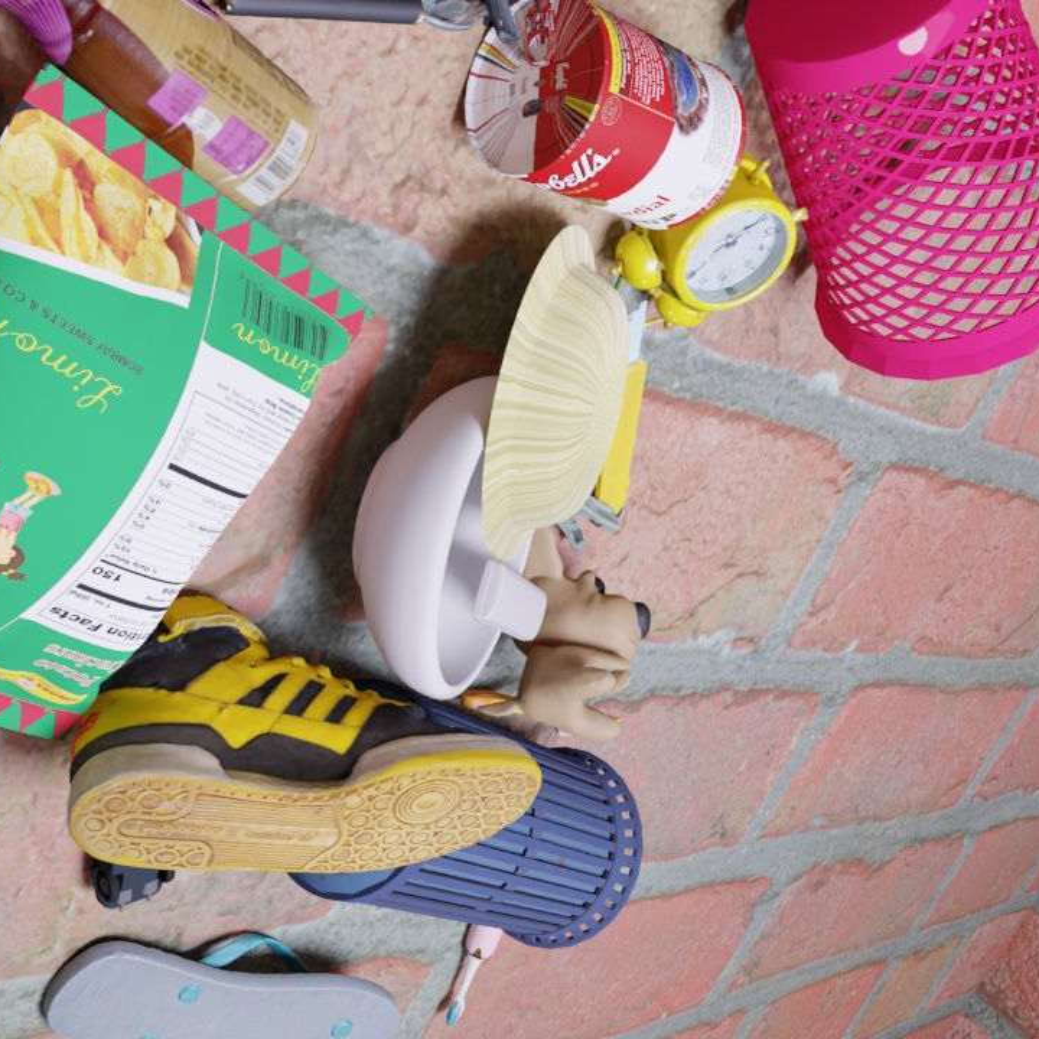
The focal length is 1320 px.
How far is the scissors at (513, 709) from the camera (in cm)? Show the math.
Edges: (458, 699), (617, 730)
Actual size across the view ~ 10.9 cm
Apparent size = sqrt((617 - 458)**2 + (730 - 699)**2) = 162 px
Depth = focal length * actual size / apparent size = 1320 * 10.9 / 162 = 88.8 cm
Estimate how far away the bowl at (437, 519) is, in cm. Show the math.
Edges: (413, 421), (472, 683)
Actual size across the view ~ 14.6 cm
Apparent size = sqrt((472 - 413)**2 + (683 - 421)**2) = 269 px
Depth = focal length * actual size / apparent size = 1320 * 14.6 / 269 = 71.6 cm
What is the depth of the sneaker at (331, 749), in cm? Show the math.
Edges: (134, 654), (501, 830)
Actual size across the view ~ 21.1 cm
Apparent size = sqrt((501 - 134)**2 + (830 - 654)**2) = 407 px
Depth = focal length * actual size / apparent size = 1320 * 21.1 / 407 = 68.4 cm
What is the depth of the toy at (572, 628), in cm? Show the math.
Edges: (549, 527), (488, 714)
Actual size across the view ~ 12.5 cm
Apparent size = sqrt((549 - 488)**2 + (714 - 527)**2) = 197 px
Depth = focal length * actual size / apparent size = 1320 * 12.5 / 197 = 83.8 cm
